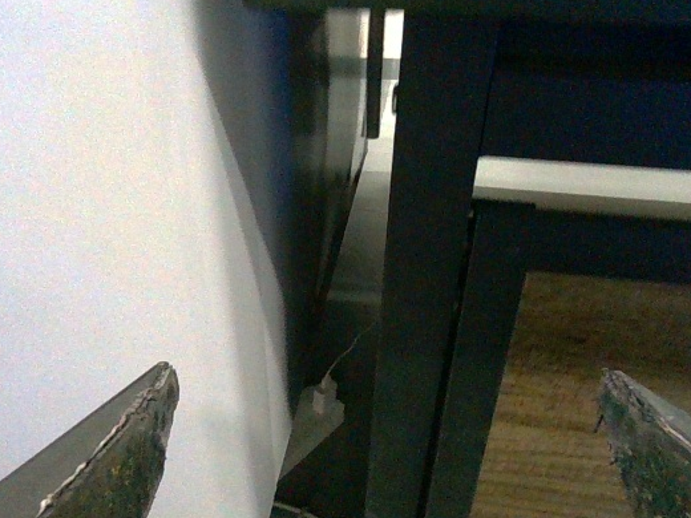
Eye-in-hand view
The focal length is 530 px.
Going by depth from the camera, is the surface at 158,432 the nearer one relative to the surface at 189,126? Return a boolean.
Answer: true
Give the 3D distance separating the surface at 185,112 and the surface at 158,432. Give it in meters.
Answer: around 0.133 metres
camera to the surface at 185,112 distance pls
Give it in meters.
Answer: around 0.191 metres
For this photo, is the surface at 56,500 or the surface at 148,15 closer to the camera?
Answer: the surface at 56,500
Please give distance of the surface at 148,15 from the surface at 56,500. Give it in meters.
Answer: around 0.157 metres
